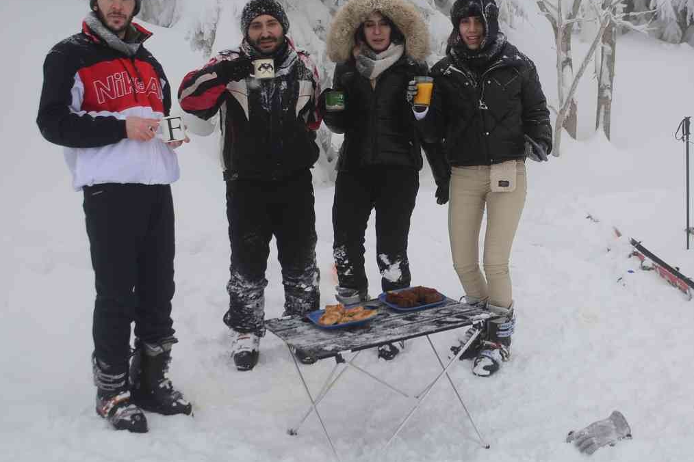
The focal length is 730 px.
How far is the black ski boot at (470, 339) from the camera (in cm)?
405.1
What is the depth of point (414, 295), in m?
3.504
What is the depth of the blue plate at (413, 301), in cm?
347.5
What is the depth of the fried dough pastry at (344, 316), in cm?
327.3
